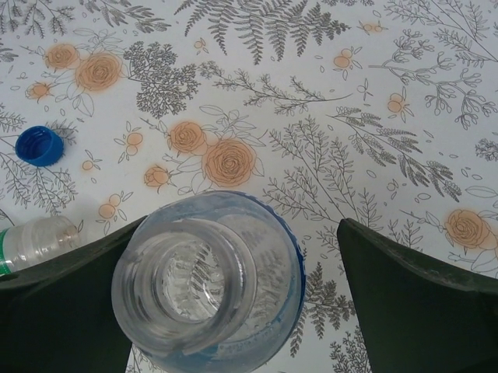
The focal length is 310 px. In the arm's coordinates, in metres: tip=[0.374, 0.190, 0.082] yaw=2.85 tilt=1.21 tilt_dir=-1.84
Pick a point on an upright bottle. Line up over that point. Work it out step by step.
Upright bottle: pixel (206, 287)
Spot straight below the gripper: (246, 224)
Gap right in the image ≈ -0.008 m
Gap up in the image ≈ -0.030 m
Image right, in the arm's axes = (cos(yaw), sin(yaw)) = (cos(2.85), sin(2.85)) = (-0.958, 0.287)
Image up, in the arm's axes = (-sin(yaw), cos(yaw)) = (-0.287, -0.958)
Move = gap right × image right + gap up × image up = -0.008 × (-0.958, 0.287) + (-0.030) × (-0.287, -0.958) = (0.016, 0.026) m
Goal = tip + move = (0.374, 0.190) + (0.016, 0.026) = (0.390, 0.216) m
Distance to move = √(0.016² + 0.026²) = 0.031 m
Lined up before the move (within 0.02 m)? 0.031 ≥ 0.02, so no
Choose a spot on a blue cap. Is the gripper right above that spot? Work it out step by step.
Blue cap: pixel (39, 146)
Spot straight below the gripper: (246, 224)
Gap right in the image ≈ -0.172 m
Gap up in the image ≈ 0.077 m
Image right, in the arm's axes = (cos(yaw), sin(yaw)) = (cos(2.85), sin(2.85)) = (-0.958, 0.287)
Image up, in the arm's axes = (-sin(yaw), cos(yaw)) = (-0.287, -0.958)
Move = gap right × image right + gap up × image up = -0.172 × (-0.958, 0.287) + 0.077 × (-0.287, -0.958) = (0.143, -0.123) m
Goal = tip + move = (0.374, 0.190) + (0.143, -0.123) = (0.517, 0.067) m
Distance to move = √(0.143² + (-0.123)²) = 0.189 m
Lined up (within 0.02 m)? 0.189 ≥ 0.02, so no
